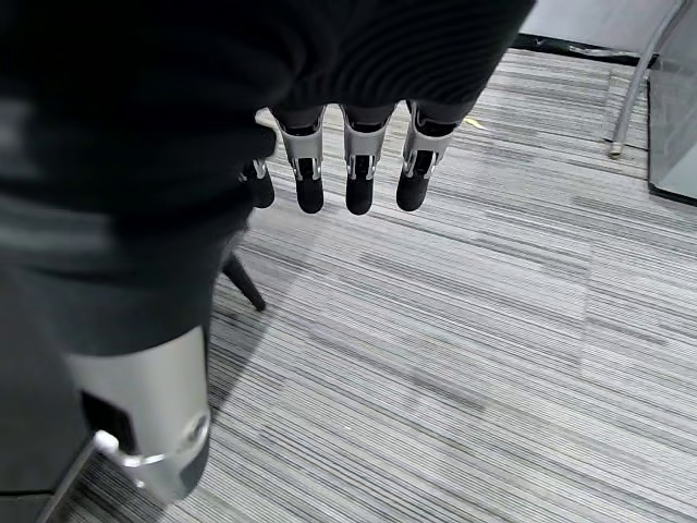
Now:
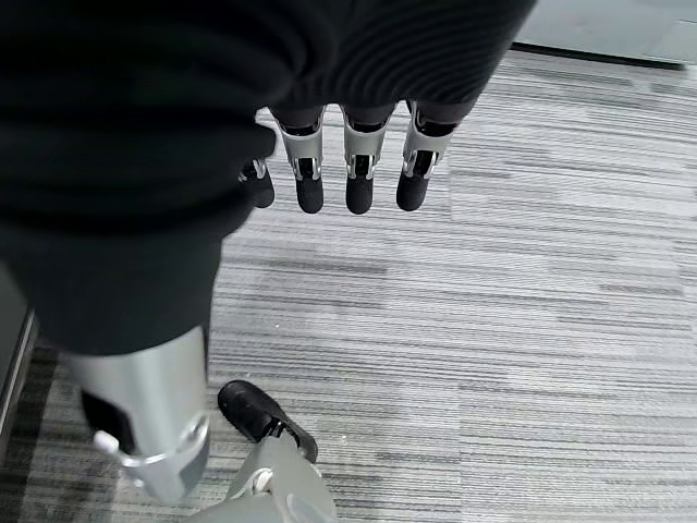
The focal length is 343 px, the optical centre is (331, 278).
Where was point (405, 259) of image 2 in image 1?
[510, 404]
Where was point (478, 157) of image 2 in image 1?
[627, 311]
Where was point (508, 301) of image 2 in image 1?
[636, 504]
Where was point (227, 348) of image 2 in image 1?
[290, 432]
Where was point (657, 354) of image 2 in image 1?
out of view
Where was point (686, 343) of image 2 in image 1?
out of view
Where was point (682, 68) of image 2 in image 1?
out of view
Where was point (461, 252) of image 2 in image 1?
[584, 419]
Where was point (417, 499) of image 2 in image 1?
out of view
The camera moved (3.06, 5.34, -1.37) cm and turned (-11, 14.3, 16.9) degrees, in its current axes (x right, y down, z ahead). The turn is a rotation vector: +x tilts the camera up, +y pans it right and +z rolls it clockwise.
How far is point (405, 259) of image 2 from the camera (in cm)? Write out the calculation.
Match in image 1: (510, 404)
Lens distortion: small
With the camera's turn undone = (510, 404) rotated by (11, -14.3, -16.9) degrees = (424, 288)
Disparity in y = 288 - 259 = 29 px
Pixels from centre = 288 - 278 = 10 px
Depth = (focal length * move down - pixels from centre * move ahead) / disparity = (343 * 5.34 - 10 * (-1.37)) / 29 = (1831.62 - (-13.7)) / 29 = 1845.32 / 29 = 63.6 cm
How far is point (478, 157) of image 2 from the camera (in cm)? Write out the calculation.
Match in image 1: (627, 311)
Lens distortion: small
With the camera's turn undone = (627, 311) rotated by (11, -14.3, -16.9) degrees = (495, 181)
Disparity in y = 181 - 157 = 24 px
Pixels from centre = 181 - 278 = -97 px
Depth = (focal length * move down - pixels from centre * move ahead) / disparity = (343 * 5.34 - (-97) * (-1.37)) / 24 = (1831.62 - 132.89) / 24 = 1698.73 / 24 = 70.8 cm
